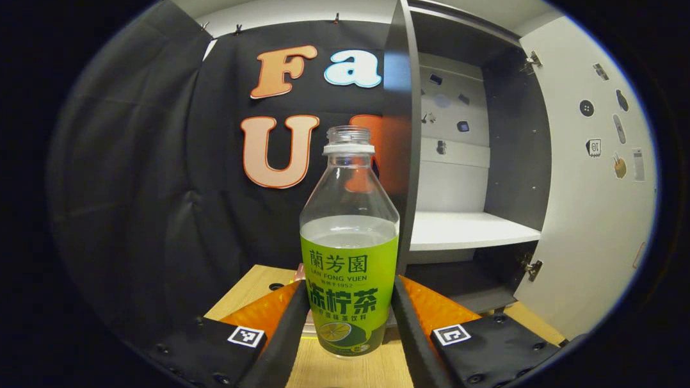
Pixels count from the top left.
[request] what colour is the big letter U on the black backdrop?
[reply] Light peach with orange edging
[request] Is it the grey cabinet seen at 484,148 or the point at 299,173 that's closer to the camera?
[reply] the grey cabinet seen at 484,148
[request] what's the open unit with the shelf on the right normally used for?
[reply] Storing things
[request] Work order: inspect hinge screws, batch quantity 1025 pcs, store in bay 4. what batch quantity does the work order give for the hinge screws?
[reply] The batch quantity is 1025 pcs.
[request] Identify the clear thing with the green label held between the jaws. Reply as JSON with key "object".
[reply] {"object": "bottle"}
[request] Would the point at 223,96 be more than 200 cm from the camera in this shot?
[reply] no
